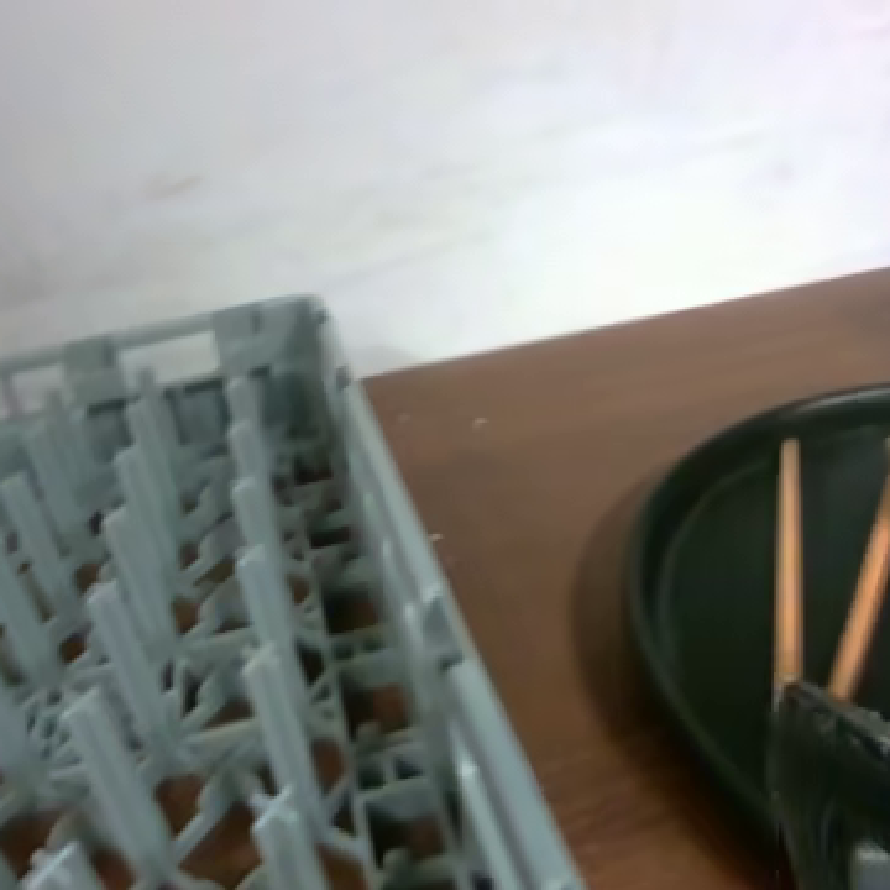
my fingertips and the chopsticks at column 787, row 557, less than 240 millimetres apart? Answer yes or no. No.
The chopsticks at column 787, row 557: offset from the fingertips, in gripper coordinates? 186 millimetres to the right, 136 millimetres down and 239 millimetres forward.
